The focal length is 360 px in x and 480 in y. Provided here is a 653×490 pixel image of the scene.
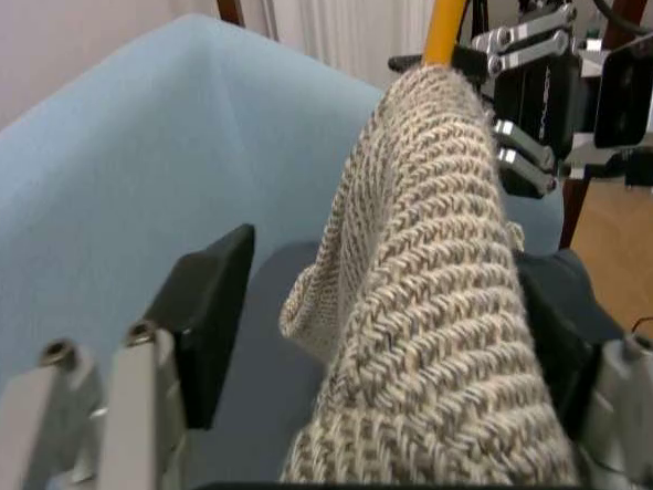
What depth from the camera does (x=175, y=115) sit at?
1.819ft

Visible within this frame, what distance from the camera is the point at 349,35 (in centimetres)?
110.4

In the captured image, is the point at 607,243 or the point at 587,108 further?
the point at 607,243

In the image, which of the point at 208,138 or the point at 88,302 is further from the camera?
the point at 208,138

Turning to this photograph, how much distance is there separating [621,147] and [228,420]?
54.9 centimetres

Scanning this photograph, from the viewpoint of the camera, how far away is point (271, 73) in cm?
61.2

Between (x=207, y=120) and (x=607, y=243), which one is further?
(x=607, y=243)

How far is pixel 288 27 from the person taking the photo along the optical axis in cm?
110.9

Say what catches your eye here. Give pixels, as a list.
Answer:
- knit fabric [441,295]

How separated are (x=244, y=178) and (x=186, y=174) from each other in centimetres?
13.8

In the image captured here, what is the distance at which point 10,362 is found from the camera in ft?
1.195

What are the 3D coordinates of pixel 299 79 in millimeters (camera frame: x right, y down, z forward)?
(-44, -208, 604)

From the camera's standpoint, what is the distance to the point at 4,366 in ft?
1.182

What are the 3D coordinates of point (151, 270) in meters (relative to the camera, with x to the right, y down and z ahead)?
(-0.255, 0.028, 0.523)

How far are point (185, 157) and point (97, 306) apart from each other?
0.216 metres

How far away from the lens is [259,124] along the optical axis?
25.58 inches

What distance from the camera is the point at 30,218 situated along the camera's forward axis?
14.99 inches

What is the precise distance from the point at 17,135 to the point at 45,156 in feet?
0.102
